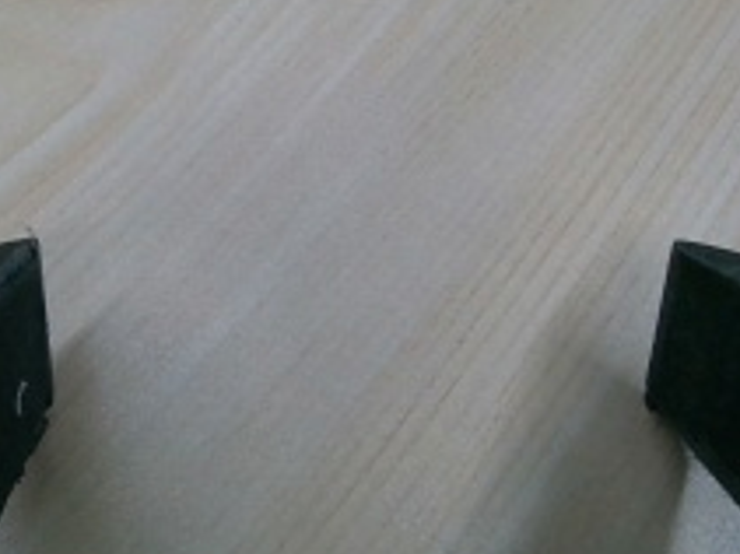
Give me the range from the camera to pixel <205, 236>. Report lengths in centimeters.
11.3
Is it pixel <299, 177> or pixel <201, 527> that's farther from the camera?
pixel <299, 177>
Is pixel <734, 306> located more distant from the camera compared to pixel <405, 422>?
No
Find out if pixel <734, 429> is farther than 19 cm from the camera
No
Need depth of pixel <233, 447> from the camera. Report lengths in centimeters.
10.0
